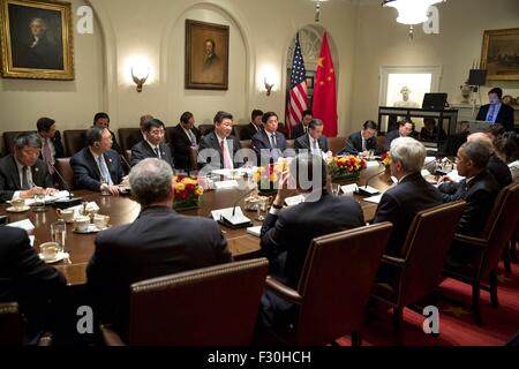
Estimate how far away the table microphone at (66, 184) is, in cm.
282.8
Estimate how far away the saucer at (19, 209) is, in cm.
275.9
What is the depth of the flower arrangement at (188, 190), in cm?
282.4
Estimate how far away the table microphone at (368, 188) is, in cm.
350.0
